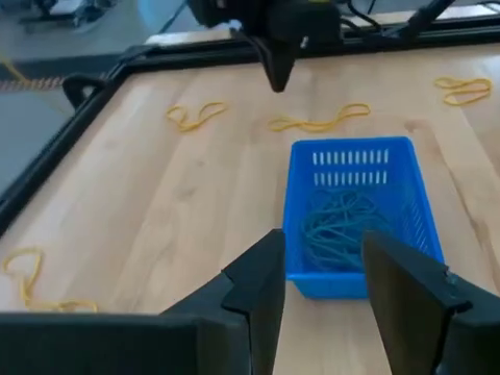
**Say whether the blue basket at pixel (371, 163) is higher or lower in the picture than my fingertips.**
higher

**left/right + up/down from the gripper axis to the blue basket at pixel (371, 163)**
66 millimetres right; 33 millimetres down

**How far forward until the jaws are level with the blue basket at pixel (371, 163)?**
229 millimetres

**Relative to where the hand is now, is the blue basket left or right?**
right

